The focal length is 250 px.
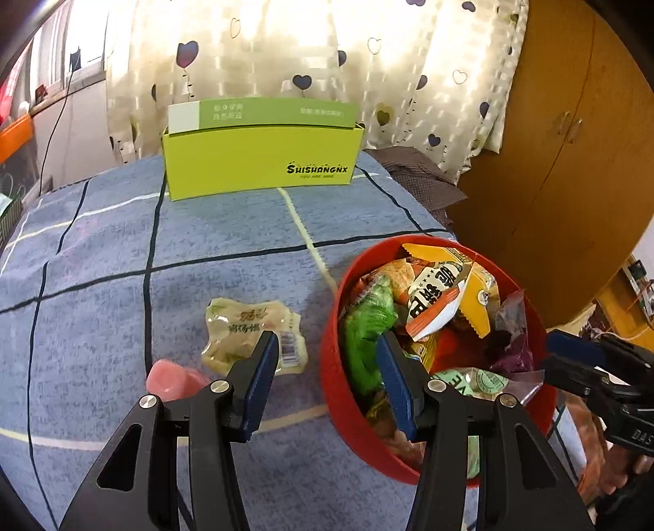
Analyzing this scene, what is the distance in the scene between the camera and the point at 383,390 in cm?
11.9

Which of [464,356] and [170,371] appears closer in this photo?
[170,371]

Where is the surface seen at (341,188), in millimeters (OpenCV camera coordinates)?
(26, -130, 364)

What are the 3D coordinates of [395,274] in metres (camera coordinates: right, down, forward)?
(0.045, 0.000, 0.159)

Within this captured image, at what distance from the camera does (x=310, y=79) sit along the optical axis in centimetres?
46.3

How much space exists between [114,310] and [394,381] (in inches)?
9.03

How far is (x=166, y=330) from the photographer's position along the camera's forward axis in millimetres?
170

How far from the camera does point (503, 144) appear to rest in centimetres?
66.0

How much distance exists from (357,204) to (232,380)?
302 mm

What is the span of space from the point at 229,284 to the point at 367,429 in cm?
16.6

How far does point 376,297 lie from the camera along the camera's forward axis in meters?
0.148

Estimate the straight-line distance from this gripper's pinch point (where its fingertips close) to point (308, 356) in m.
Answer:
0.060

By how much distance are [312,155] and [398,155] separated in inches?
14.57

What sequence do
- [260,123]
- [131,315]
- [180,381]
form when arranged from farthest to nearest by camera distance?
[260,123]
[131,315]
[180,381]

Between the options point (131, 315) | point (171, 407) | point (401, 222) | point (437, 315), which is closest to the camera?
point (171, 407)

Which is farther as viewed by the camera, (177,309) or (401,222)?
(401,222)

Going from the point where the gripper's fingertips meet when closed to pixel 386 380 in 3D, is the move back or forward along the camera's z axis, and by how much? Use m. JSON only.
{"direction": "back", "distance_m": 0.033}

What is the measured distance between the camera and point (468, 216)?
0.904 metres

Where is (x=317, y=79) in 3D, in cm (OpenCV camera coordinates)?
(-1.7, -47.1, 47.4)

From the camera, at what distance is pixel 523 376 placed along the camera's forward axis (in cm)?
11.0

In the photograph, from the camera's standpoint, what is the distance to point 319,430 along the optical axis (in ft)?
0.480

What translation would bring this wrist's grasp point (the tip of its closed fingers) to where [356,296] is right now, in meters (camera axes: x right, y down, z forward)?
(0.022, -0.020, 0.037)

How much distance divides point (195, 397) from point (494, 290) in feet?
0.762

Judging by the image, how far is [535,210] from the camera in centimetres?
62.6

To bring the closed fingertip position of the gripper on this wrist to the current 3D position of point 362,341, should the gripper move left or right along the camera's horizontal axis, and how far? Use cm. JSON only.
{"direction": "right", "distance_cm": 2.0}

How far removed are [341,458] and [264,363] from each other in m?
0.103

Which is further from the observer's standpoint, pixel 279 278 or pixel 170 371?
pixel 279 278
